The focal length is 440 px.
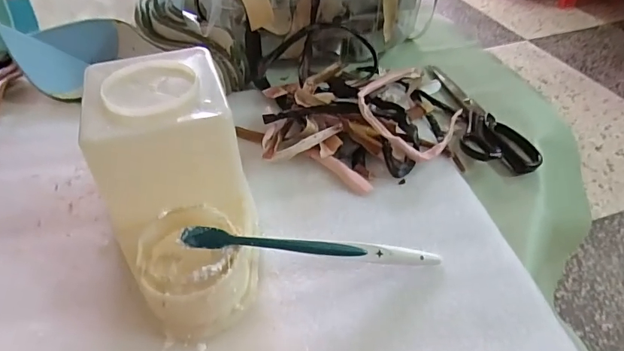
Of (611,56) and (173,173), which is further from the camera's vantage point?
(611,56)

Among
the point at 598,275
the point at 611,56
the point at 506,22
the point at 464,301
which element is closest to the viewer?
the point at 464,301

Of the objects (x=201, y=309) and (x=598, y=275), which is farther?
(x=598, y=275)

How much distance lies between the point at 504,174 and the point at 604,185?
4.043 feet

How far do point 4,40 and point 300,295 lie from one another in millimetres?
459

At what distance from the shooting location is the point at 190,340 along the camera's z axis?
290mm

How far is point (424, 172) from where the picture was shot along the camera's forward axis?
40.5cm

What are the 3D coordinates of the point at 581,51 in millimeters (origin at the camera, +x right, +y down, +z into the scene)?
(1266, -581, 2069)

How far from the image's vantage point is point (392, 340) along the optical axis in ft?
0.942

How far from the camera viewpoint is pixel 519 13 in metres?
2.372

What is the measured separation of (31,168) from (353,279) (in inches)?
12.62

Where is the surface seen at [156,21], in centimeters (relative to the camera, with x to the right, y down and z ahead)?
(-19.5, -19.3, 55.2)

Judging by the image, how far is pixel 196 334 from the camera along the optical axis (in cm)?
28.9

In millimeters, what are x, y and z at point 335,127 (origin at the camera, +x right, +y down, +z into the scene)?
(23, -47, 432)

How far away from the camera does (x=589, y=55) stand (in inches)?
80.03

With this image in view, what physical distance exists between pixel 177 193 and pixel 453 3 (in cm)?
265.3

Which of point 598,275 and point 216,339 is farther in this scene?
point 598,275

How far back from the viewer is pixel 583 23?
2249 mm

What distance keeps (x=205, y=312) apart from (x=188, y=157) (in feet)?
0.334

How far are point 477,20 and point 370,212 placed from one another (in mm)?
2292

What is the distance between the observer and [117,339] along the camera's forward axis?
0.295 meters

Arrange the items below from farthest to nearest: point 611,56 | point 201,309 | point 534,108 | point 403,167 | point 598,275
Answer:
point 611,56
point 598,275
point 534,108
point 403,167
point 201,309

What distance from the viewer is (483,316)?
302mm
